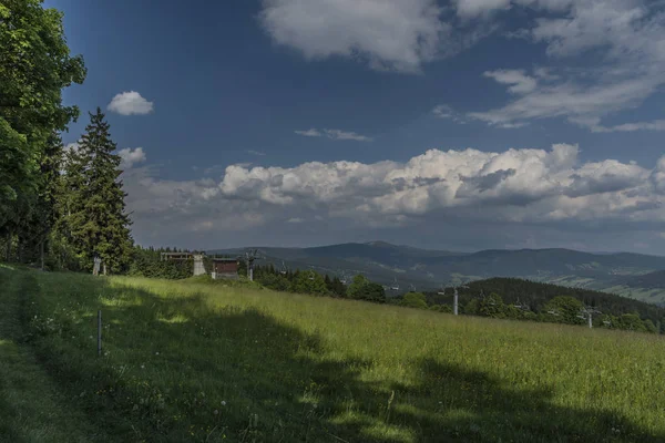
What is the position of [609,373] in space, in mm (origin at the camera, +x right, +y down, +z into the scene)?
(6689, 3686, 9328)

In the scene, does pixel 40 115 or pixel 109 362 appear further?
pixel 40 115

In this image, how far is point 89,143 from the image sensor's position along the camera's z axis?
47.0 m

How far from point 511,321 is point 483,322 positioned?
333cm

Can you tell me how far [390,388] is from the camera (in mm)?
8625

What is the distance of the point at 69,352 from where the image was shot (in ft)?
28.2

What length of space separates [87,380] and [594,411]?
9.63 metres

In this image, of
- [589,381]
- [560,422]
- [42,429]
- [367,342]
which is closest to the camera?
[42,429]

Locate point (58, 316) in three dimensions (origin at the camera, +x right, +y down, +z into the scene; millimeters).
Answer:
(-8302, 2868, 11672)

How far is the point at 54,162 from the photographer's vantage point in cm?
4759

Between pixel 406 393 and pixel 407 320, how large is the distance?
800 centimetres

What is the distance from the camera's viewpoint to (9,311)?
1227 centimetres

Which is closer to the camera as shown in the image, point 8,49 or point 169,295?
point 8,49

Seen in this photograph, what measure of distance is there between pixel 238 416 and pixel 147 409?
1469 millimetres

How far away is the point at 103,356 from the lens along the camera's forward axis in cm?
863

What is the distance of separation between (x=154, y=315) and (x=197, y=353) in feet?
15.6

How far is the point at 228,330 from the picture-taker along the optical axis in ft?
43.1

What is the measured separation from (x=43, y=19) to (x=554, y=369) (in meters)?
21.1

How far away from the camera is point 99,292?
16.8 metres

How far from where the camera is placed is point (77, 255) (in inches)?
1822

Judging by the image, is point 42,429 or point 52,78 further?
point 52,78

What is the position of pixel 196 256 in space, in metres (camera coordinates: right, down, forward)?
(-22.40, 5.76, 63.62)

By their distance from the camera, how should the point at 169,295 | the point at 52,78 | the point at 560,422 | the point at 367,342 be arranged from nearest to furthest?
the point at 560,422, the point at 367,342, the point at 52,78, the point at 169,295
